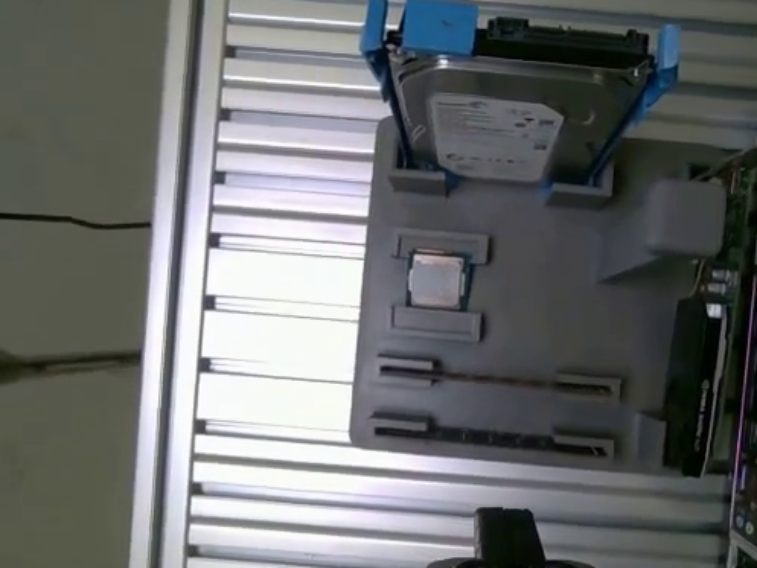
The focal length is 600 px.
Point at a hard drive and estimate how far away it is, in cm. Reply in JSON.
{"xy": [501, 114], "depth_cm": 26.6}
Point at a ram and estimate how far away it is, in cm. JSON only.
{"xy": [492, 436], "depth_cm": 37.1}
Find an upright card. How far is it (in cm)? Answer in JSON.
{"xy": [696, 404], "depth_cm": 30.2}
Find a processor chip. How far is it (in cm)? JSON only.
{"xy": [437, 279], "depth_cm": 36.3}
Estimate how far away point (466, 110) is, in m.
0.263
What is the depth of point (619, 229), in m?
0.321
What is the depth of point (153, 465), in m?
0.377
